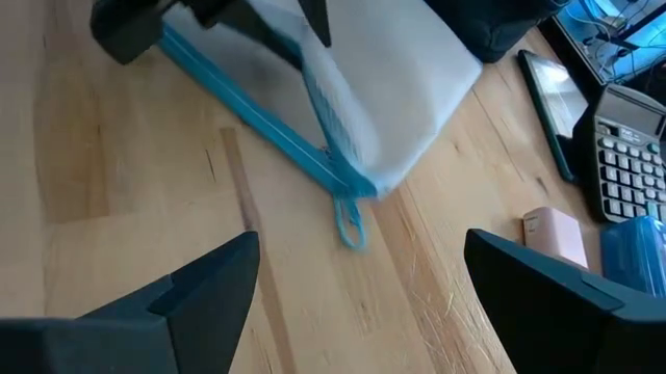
estimated depth of the spot at pixel (493, 19)	0.347 meters.
the spot at pixel (637, 168) camera depth	0.354 meters.
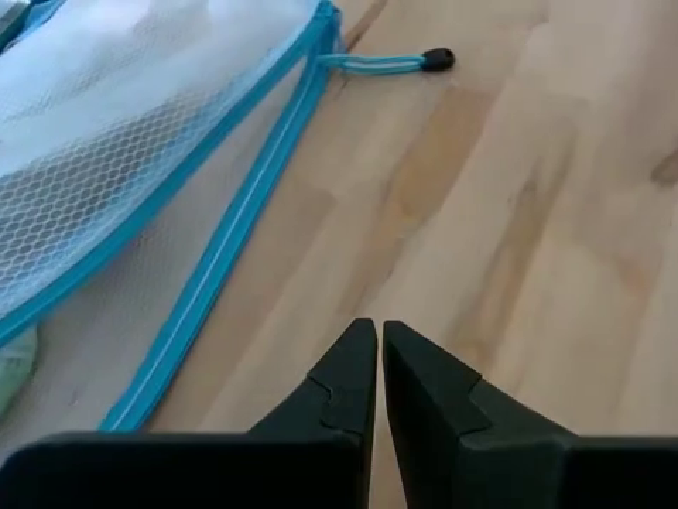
estimated depth of the spot at pixel (619, 373)	0.167 meters.
the spot at pixel (95, 164) camera depth	0.181 meters.
